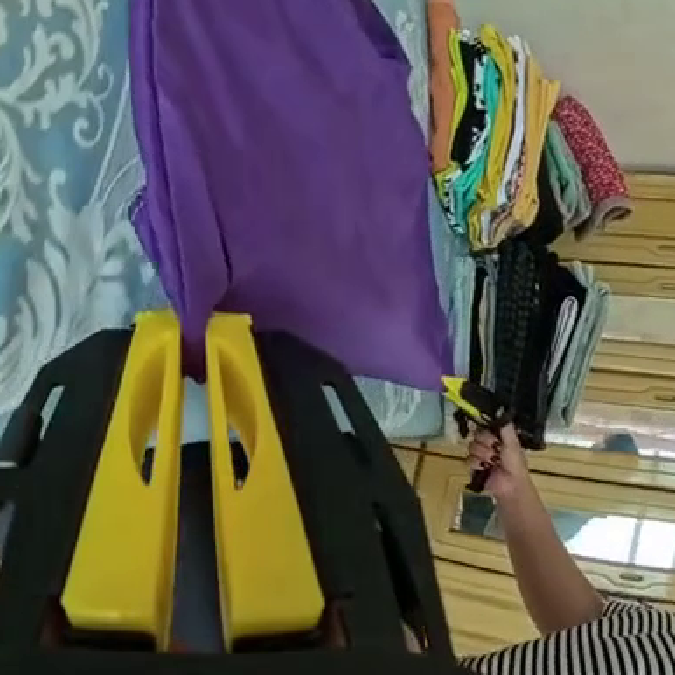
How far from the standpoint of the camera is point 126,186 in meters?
0.207

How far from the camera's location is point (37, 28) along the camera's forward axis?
150 millimetres

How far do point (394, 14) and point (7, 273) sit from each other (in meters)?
0.711

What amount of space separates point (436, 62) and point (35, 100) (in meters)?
0.850

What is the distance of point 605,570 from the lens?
4.627ft

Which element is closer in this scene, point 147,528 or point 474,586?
point 147,528

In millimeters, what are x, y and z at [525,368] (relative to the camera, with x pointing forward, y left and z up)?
(1045, -407, -64)

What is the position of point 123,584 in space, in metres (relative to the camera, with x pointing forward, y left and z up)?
(0.059, 0.028, -0.035)

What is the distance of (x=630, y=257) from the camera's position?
1455 millimetres

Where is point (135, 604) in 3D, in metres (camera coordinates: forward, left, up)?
(0.058, 0.026, -0.037)

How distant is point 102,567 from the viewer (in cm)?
6.0

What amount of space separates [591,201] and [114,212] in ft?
4.017

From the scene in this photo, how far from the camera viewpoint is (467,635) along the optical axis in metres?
1.524

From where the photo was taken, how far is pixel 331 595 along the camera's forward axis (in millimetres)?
67

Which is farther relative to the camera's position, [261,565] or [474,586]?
[474,586]

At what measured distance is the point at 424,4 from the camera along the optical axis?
33.02 inches

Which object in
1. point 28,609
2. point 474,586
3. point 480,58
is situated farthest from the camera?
point 474,586

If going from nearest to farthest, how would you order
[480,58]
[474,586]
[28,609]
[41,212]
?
[28,609] < [41,212] < [480,58] < [474,586]

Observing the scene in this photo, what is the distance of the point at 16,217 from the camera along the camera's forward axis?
15.0cm

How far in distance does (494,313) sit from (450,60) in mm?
532

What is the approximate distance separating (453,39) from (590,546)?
1.470 meters

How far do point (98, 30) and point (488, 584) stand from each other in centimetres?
177.5
